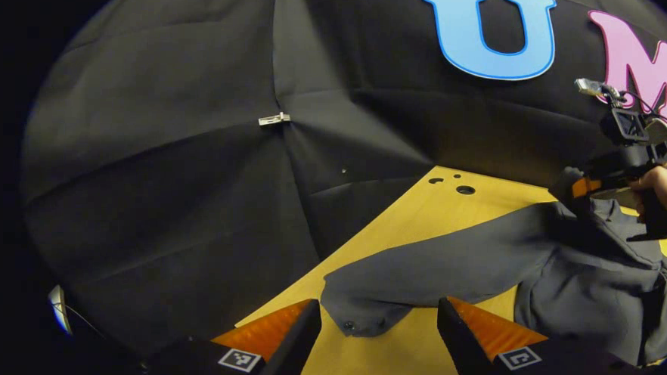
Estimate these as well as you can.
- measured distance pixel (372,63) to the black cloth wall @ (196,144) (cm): 53.3
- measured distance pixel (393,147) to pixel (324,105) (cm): 25.6
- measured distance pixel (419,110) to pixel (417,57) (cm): 17.5
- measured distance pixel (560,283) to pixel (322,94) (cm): 78.6
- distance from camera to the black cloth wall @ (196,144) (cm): 53.3
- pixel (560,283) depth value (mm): 227
